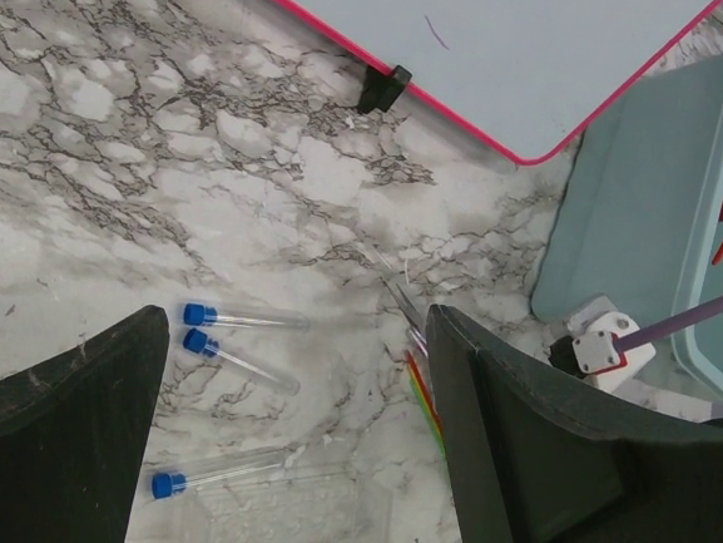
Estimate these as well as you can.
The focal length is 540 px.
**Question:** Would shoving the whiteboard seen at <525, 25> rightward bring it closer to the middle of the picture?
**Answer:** no

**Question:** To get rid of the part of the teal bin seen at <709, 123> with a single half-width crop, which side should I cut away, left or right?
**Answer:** right

